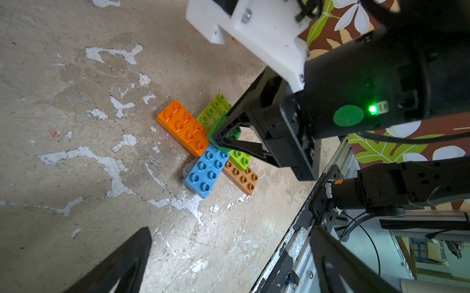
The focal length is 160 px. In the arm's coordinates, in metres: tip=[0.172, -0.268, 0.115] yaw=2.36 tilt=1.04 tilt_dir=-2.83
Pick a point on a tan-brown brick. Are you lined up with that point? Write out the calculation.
Tan-brown brick: at (243, 179)
Spot straight below the gripper: (171, 229)
Error right in the image ~ 0.088 m
Error up in the image ~ 0.058 m
Image right, in the arm's axes = (cos(yaw), sin(yaw)) = (cos(2.36), sin(2.36)) = (-0.710, 0.704)
Image up, in the arm's axes = (-sin(yaw), cos(yaw)) = (-0.704, -0.710)
Move = error right * image right + error up * image up = 0.088 * (-0.710, 0.704) + 0.058 * (-0.704, -0.710) = (-0.103, 0.021) m
Target = tip + move = (0.172, -0.268) + (-0.103, 0.021) = (0.069, -0.247) m
Length of the move = sqrt((-0.103)**2 + 0.021**2) = 0.105 m
Lined up (within 0.02 m)? 0.105 >= 0.02, so no
